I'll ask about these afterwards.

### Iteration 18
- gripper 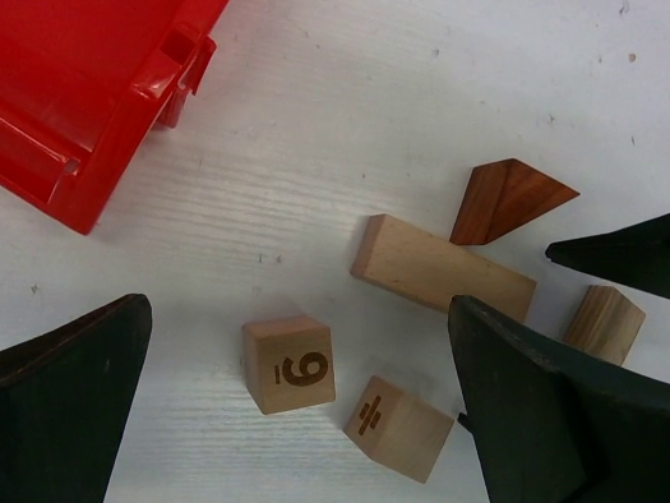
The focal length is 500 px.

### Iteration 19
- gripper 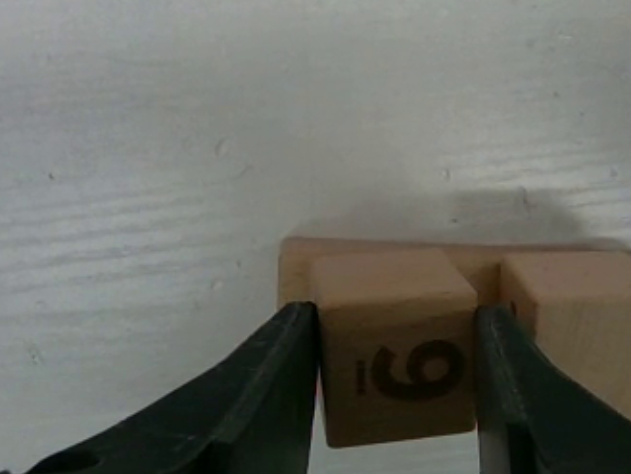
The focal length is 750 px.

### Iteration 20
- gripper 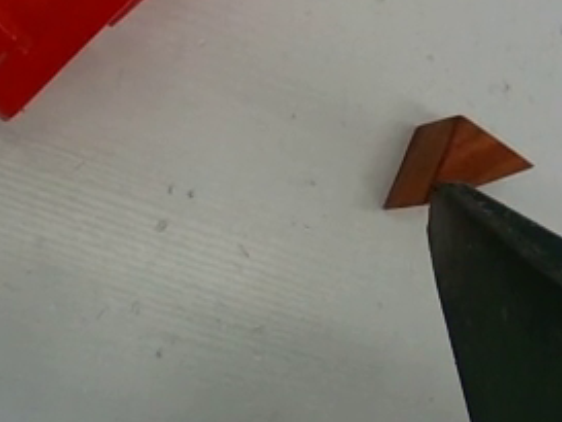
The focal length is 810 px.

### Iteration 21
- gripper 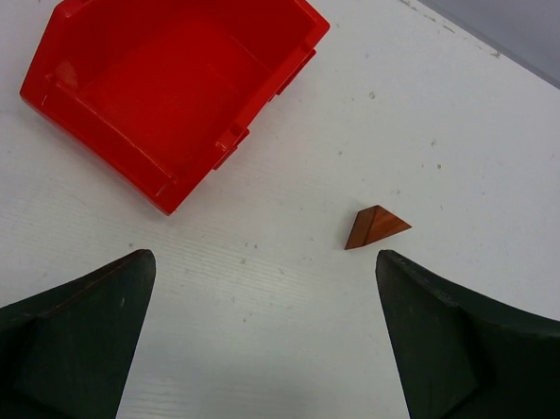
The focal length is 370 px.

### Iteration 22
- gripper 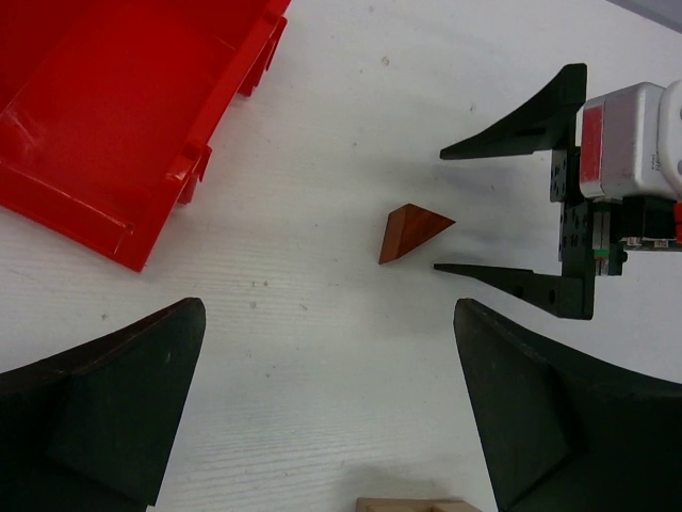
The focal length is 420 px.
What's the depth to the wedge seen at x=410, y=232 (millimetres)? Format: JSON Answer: {"estimate_mm": 290}
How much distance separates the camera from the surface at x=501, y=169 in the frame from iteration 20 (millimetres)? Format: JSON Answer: {"estimate_mm": 332}
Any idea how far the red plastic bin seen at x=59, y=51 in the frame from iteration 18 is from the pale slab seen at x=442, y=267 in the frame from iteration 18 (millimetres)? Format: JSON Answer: {"estimate_mm": 179}
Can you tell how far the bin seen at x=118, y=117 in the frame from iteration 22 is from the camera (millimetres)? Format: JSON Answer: {"estimate_mm": 251}
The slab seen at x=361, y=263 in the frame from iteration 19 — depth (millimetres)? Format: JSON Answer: {"estimate_mm": 154}
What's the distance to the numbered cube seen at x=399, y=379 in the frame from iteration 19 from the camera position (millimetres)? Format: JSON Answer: {"estimate_mm": 139}
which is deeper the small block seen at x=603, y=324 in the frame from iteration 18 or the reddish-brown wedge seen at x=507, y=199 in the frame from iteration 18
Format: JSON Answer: {"estimate": "small block"}
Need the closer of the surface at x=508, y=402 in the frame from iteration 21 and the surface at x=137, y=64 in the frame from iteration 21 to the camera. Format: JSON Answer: {"estimate": "surface at x=508, y=402 in the frame from iteration 21"}
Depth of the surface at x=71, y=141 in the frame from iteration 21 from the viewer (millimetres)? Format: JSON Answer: {"estimate_mm": 260}
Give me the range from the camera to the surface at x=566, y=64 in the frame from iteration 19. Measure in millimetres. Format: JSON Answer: {"estimate_mm": 168}
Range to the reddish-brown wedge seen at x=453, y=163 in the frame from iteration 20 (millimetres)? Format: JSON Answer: {"estimate_mm": 322}
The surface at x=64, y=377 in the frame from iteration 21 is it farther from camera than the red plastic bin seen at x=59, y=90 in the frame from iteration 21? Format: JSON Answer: {"estimate": false}
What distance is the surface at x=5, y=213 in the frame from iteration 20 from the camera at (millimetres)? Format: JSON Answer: {"estimate_mm": 269}
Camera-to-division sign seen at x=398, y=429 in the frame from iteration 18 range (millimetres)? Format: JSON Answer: {"estimate_mm": 205}
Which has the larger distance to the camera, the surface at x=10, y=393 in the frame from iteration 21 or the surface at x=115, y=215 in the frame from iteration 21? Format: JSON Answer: {"estimate": "surface at x=115, y=215 in the frame from iteration 21"}
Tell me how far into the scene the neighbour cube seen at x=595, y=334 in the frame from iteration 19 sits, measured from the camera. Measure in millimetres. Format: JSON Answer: {"estimate_mm": 141}
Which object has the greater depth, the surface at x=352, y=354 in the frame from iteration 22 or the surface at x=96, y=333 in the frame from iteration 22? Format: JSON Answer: {"estimate": "surface at x=352, y=354 in the frame from iteration 22"}
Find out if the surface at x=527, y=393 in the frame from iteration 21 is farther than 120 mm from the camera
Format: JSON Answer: {"estimate": false}
